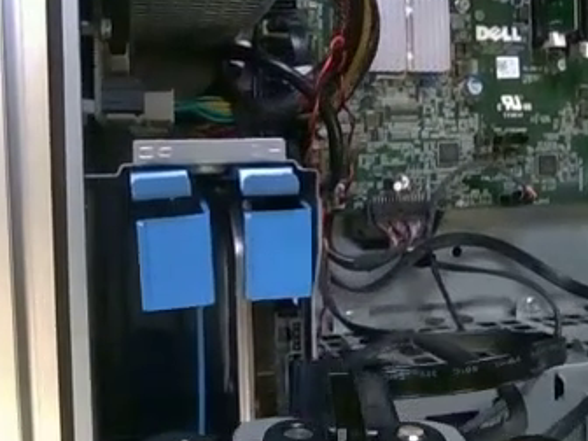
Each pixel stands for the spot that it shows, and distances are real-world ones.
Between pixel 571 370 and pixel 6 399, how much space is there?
0.26 m

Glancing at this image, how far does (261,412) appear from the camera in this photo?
0.694 feet

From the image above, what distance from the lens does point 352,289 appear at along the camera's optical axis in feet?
1.18

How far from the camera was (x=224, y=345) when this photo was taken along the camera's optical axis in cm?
22.3

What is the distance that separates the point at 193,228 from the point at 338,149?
155 millimetres

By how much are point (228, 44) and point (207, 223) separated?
13.5cm

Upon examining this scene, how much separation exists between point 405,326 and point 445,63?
0.14 metres

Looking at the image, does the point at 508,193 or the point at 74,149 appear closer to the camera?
the point at 74,149

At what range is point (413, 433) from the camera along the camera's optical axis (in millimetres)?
110

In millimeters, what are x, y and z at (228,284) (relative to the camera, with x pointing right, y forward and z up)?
(-20, 213, -19)

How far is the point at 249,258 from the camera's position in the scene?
20.0 cm

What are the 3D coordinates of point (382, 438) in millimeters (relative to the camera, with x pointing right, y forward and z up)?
(14, 109, -34)

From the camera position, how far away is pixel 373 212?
351mm

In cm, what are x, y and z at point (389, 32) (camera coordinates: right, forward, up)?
(4.7, 34.1, 9.4)

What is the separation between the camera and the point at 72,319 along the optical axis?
0.591 feet

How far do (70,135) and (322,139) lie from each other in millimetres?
179

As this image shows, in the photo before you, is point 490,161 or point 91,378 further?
point 490,161

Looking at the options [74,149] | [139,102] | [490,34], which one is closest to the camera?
[74,149]

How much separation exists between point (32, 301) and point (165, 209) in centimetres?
17.5

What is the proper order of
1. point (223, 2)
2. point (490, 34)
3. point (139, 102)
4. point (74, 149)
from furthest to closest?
1. point (490, 34)
2. point (223, 2)
3. point (139, 102)
4. point (74, 149)

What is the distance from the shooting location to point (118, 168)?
7.54 inches

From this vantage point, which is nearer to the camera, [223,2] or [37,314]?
[223,2]

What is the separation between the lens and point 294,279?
20.5 cm
